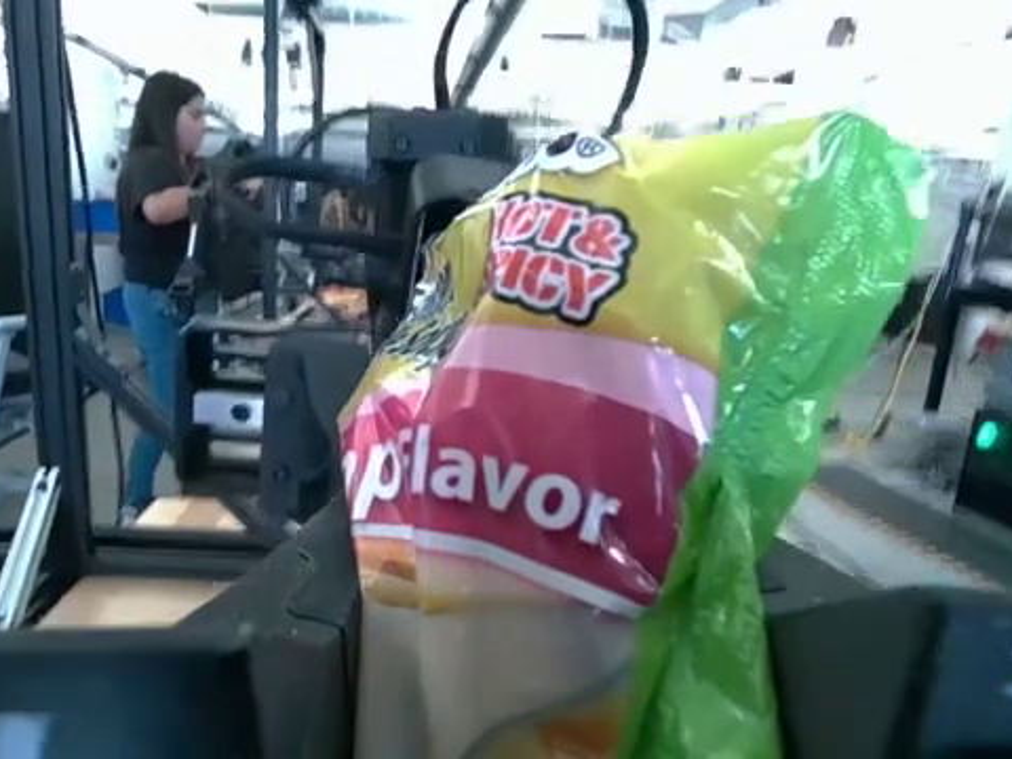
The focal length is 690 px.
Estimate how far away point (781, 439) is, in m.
0.070
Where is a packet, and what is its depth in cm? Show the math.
Pixel: (660, 287)
Edge pixels: (342, 436), (816, 436)
Span in the image = 816 - 342 = 474 px
Physical span: about 5.3 cm
Distance from the camera = focal length * physical span / span in the image = 690 * 5.3 / 474 = 7.7 cm
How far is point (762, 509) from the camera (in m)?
0.069
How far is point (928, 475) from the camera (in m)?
3.341
